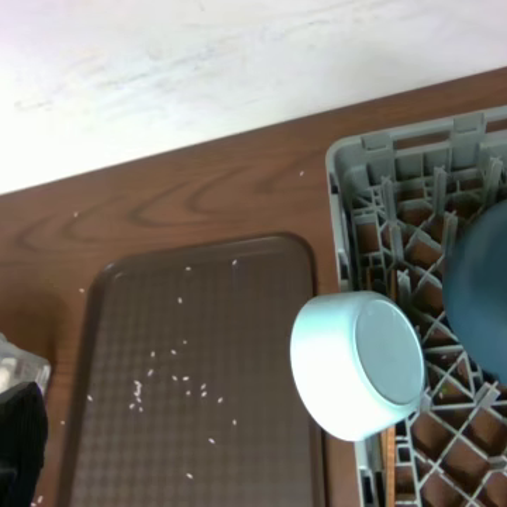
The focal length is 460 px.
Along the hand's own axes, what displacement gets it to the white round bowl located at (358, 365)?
right 5.4 cm / down 13.5 cm / forward 18.7 cm
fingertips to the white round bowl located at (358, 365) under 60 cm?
yes
